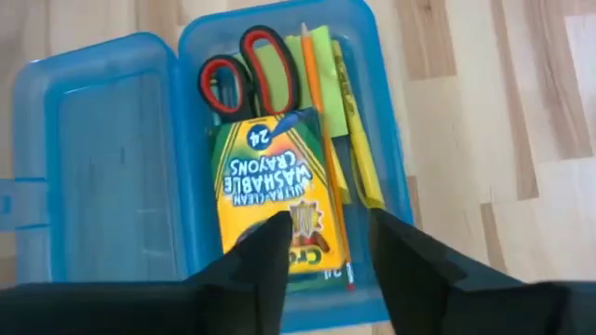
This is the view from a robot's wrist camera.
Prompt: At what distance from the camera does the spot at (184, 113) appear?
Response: Approximately 21.7 cm.

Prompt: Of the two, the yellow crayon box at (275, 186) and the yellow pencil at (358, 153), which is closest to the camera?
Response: The yellow crayon box.

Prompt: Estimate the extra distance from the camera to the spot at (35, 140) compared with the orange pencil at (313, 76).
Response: Approximately 3.8 cm.

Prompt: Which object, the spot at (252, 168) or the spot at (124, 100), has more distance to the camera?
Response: The spot at (124, 100).

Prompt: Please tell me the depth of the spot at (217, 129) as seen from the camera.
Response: Approximately 19.0 cm.

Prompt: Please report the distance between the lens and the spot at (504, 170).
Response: Approximately 22.4 cm.

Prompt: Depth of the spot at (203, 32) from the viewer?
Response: Approximately 21.0 cm.

